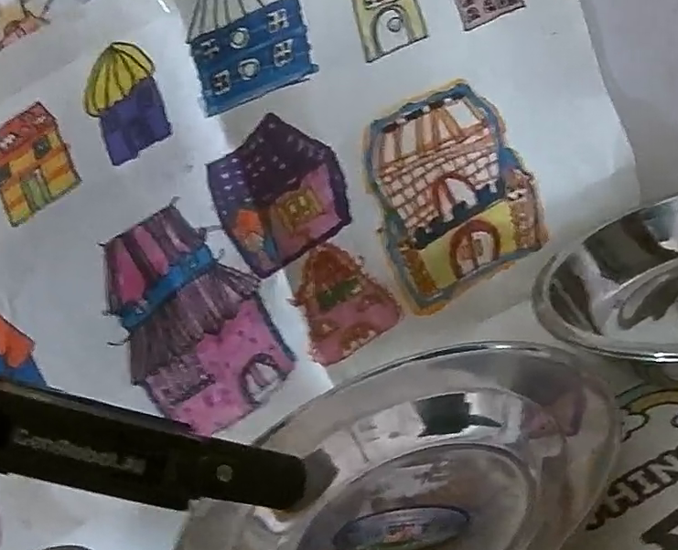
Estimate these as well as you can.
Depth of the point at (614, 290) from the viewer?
~27.1cm.
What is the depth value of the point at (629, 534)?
~16.6cm.
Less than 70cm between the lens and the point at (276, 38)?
Yes.
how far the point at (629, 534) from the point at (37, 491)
~29.8cm.
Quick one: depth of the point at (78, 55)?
~29.3cm.
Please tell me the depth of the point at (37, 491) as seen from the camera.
~32.9cm.
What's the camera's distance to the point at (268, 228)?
~32.4cm.
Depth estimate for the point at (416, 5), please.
~31.4cm.
